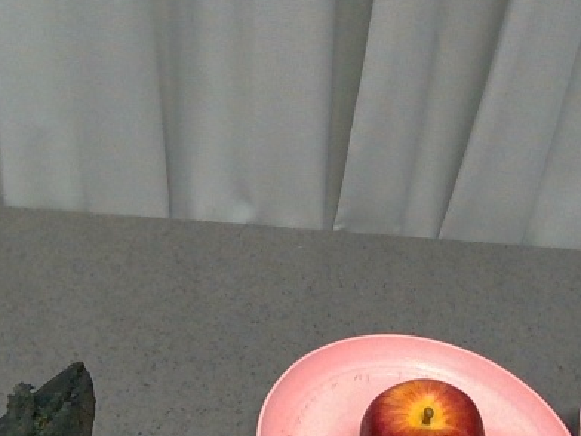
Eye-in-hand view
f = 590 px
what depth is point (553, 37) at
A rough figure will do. From the viewpoint of this photo, point (553, 37) is 24 in away.
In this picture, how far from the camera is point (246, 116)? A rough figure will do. Relative to the camera, point (246, 116) sits at a depth of 26 in.
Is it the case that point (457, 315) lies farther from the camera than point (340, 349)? yes
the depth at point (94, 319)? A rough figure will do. The distance from the camera to point (94, 319) is 22 in.
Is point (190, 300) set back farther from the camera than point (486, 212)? no
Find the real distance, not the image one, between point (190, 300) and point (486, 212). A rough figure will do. Taking depth into account, point (190, 300) and point (486, 212) are 14 in apart.
